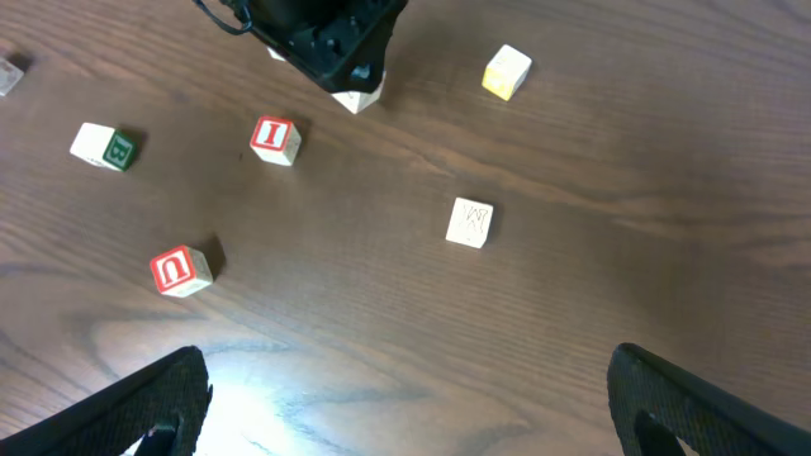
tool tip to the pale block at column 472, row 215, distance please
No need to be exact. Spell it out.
two hundred forty-one millimetres

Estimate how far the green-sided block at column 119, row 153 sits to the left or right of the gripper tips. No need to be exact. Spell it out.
left two hundred fifty-six millimetres

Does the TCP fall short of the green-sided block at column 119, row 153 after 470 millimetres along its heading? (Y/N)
N

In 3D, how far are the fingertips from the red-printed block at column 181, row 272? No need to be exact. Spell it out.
two hundred eighty-two millimetres

